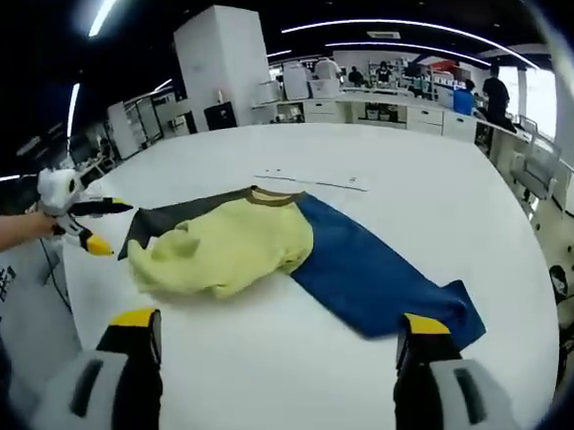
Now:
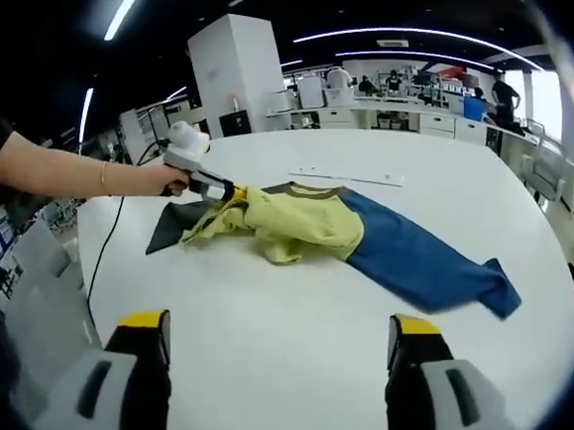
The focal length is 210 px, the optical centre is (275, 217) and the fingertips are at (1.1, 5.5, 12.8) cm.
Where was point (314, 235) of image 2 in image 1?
[263, 247]
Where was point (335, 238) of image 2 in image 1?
[283, 251]
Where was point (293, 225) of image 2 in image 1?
[245, 236]
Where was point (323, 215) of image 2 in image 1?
[276, 225]
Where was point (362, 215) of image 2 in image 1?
[315, 226]
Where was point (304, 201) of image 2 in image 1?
[261, 209]
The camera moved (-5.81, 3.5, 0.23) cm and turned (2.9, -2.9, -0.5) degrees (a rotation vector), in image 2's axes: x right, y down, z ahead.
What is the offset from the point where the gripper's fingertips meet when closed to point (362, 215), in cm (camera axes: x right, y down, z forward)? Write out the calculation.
In image 1: (315, 226)
Lens distortion: too large to triangulate
Depth by eye ~ 32.4 cm
Right of the camera ~ 14.3 cm
Down from the camera ~ -0.4 cm
From the fingertips = (right, down, depth) - fingertips = (14.3, -0.4, 32.4) - (1.1, 5.5, 12.8) = (13.2, -5.9, 19.6) cm
Between the fingers? no
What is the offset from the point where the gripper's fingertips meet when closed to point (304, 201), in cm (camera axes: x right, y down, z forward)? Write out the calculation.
In image 1: (261, 209)
Lens distortion: small
Without the rotation = (261, 209) rotated by (-2.9, 2.9, 0.5) degrees = (272, 220)
Disparity in x = 272 - 304 = -32 px
Pixels from centre = 272 - 275 = -3 px
Depth = (focal length * move right - pixels from centre * move ahead) / disparity = (210 * (-5.81) - (-3) * 0.23) / (-32) = (-1220.1 - (-0.69)) / (-32) = -1219.41 / (-32) = 38.1 cm
Right of the camera ~ 5.4 cm
Down from the camera ~ -3.0 cm
From the fingertips = (right, down, depth) - fingertips = (5.4, -3.0, 38.1) - (1.1, 5.5, 12.8) = (4.3, -8.5, 25.3) cm
Between the fingers? no
